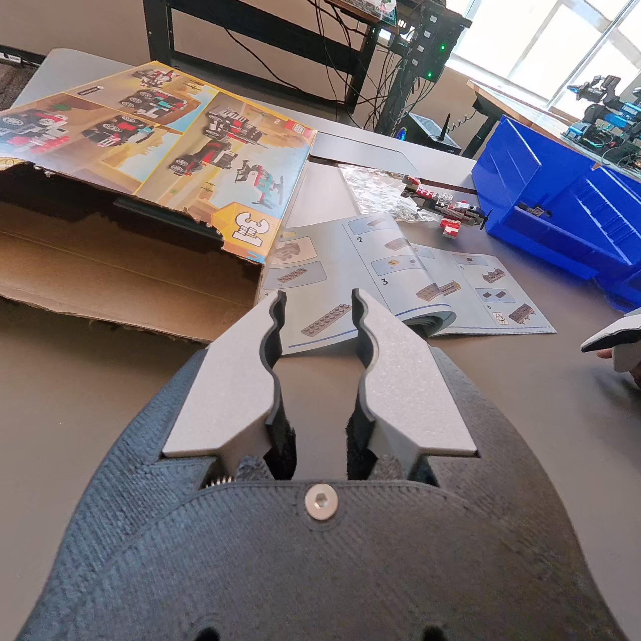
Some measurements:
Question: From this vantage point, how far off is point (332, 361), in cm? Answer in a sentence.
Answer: The camera sees point (332, 361) at a depth of 20.0 cm.

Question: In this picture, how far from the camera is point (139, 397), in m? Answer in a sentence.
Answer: Point (139, 397) sits 0.148 m from the camera.

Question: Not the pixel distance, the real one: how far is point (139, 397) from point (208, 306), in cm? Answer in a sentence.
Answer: Taking depth into account, point (139, 397) and point (208, 306) are 7.0 cm apart.

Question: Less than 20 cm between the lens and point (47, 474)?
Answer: Yep.

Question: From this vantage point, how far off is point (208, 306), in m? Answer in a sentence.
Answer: Point (208, 306) is at a depth of 0.190 m.

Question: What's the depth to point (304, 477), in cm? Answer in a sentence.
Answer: The camera is separated from point (304, 477) by 15.1 cm.

